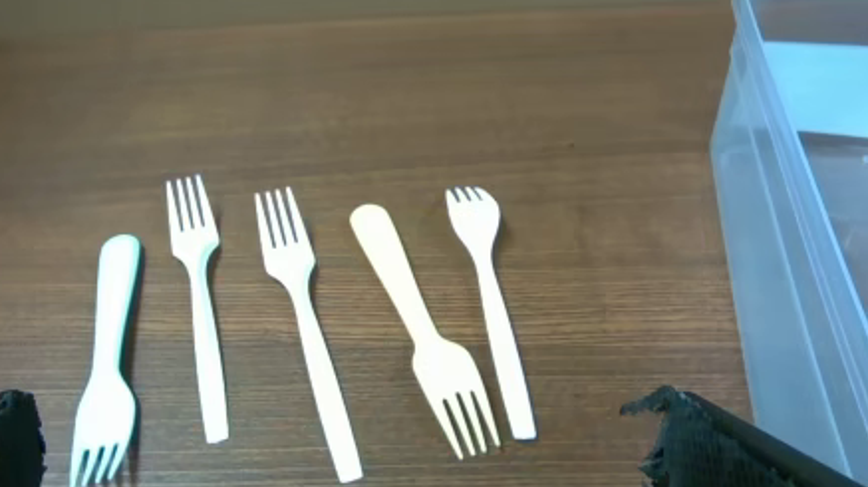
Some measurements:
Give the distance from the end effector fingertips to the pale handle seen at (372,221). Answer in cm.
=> 27.6
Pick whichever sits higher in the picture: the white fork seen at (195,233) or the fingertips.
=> the white fork seen at (195,233)
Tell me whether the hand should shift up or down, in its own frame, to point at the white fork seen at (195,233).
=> down
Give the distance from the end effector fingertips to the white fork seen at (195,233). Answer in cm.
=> 29.4
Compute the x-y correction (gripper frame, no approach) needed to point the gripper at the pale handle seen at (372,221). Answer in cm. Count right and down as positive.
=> 1.1, 10.5
